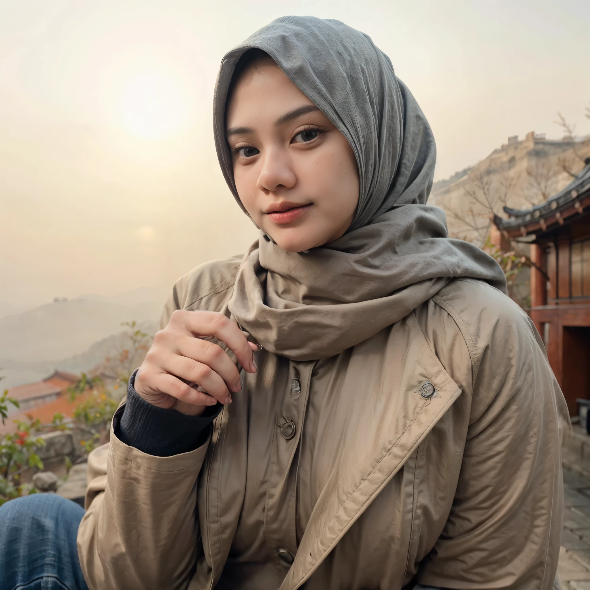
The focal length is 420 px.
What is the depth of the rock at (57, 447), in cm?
283.4
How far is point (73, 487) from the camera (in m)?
2.570
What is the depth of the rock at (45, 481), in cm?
260.7
